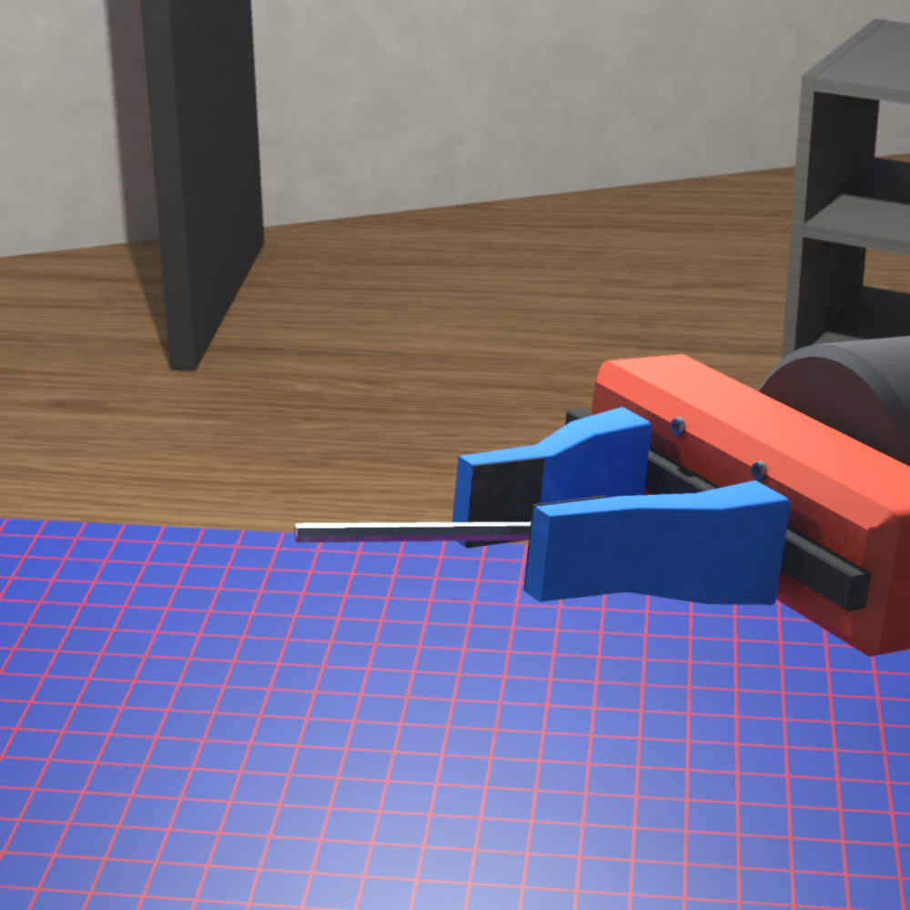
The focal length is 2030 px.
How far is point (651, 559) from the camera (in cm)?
47.8
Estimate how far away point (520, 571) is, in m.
0.97
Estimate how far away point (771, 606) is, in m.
0.94
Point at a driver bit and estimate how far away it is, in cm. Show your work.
Position in the image: (411, 531)
Edge pixels: (294, 533), (529, 531)
Size in the image = √((529 - 294)² + (533 - 531)²) = 235 px
Real size ≈ 5.6 cm
Depth = focal length · real size / size in the image = 2030 · 5.6 / 235 = 48.4 cm
